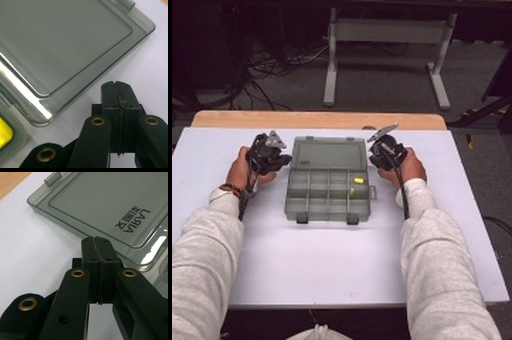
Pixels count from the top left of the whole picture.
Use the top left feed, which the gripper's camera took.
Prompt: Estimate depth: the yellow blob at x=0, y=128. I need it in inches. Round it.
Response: It's roughly 4 inches from the lens.

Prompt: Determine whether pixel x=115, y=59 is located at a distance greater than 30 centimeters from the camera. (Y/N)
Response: N

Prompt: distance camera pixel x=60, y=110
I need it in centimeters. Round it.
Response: Around 12 centimeters.

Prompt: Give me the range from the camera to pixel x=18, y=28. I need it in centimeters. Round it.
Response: The depth is 14 centimeters.

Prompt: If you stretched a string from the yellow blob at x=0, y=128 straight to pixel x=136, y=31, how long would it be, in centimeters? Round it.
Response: Straight line: 14 centimeters.

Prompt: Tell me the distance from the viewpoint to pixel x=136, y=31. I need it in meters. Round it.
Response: Roughly 0.15 meters from the viewpoint.

